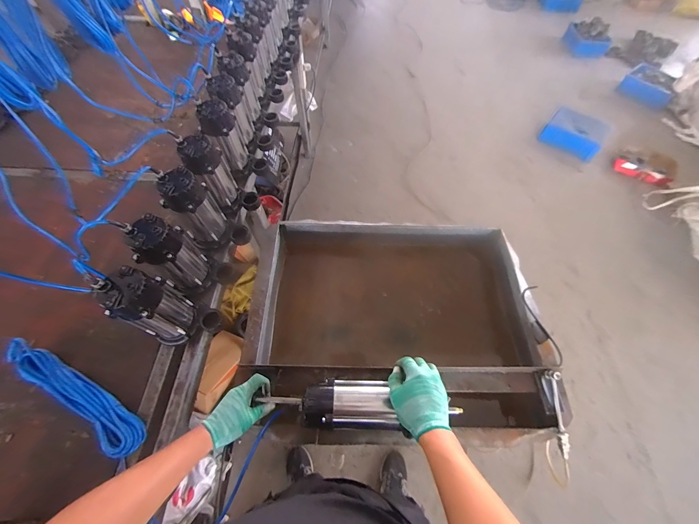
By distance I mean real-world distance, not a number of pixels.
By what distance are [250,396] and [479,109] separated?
2669 mm

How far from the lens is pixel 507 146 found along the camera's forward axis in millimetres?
2163

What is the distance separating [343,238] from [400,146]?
1428 mm

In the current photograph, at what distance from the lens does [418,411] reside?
0.481 m

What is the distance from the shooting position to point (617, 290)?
1617mm

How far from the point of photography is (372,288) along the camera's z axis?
100.7cm

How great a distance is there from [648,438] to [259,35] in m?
2.271

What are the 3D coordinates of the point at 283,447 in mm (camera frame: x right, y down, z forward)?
(-281, 794, 1257)

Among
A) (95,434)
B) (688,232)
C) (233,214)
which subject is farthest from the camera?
(688,232)

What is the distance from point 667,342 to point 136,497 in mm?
1999

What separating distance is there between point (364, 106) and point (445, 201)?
3.327 ft

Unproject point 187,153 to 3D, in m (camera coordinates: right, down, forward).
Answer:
(-0.406, -0.272, 0.736)

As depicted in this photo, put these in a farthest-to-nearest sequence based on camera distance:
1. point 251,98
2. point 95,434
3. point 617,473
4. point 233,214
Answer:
point 617,473
point 251,98
point 233,214
point 95,434

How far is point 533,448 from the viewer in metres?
1.237

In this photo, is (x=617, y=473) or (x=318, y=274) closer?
(x=318, y=274)

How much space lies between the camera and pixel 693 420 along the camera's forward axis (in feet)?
4.074

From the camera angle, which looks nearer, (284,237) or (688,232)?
(284,237)

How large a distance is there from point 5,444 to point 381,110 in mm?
2496

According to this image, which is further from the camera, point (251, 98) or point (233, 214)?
point (251, 98)

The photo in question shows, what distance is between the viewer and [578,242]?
1.864 metres

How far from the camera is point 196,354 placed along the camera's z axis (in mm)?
711

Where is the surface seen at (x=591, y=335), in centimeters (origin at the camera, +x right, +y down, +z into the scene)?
(124.0, 37.6, 150.7)

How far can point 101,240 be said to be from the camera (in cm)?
83.8
